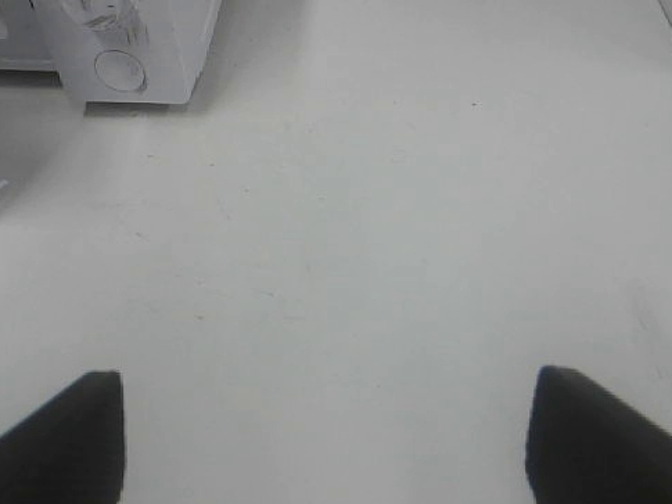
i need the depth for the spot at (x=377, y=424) Approx. 372 mm
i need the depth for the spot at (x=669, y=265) Approx. 444 mm
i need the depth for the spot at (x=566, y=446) Approx. 107 mm
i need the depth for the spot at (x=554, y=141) Approx. 518 mm
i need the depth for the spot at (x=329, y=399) Approx. 381 mm
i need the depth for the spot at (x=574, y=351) Approx. 402 mm
